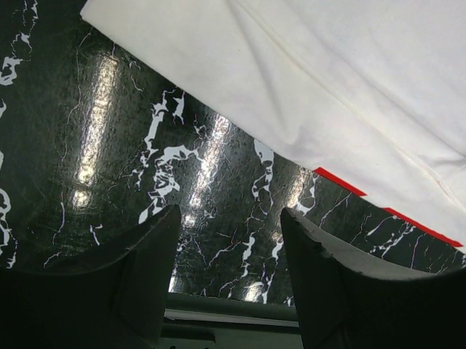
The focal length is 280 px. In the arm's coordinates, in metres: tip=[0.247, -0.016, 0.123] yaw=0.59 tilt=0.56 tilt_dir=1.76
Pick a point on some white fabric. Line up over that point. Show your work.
White fabric: pixel (350, 86)
Going straight down, the gripper lands at: (201, 155)
Gap right in the image ≈ 0.139 m
Gap up in the image ≈ 0.060 m
Image right, in the arm's axes = (cos(yaw), sin(yaw)) = (cos(0.59), sin(0.59)) = (0.831, 0.556)
Image up, in the arm's axes = (-sin(yaw), cos(yaw)) = (-0.556, 0.831)
Move = gap right × image right + gap up × image up = 0.139 × (0.831, 0.556) + 0.060 × (-0.556, 0.831) = (0.082, 0.127) m
New position = tip + move = (0.247, -0.016) + (0.082, 0.127) = (0.329, 0.111) m
Distance to move = √(0.082² + 0.127²) = 0.151 m
Lined up before the move (within 0.02 m)? 0.151 ≥ 0.02, so no
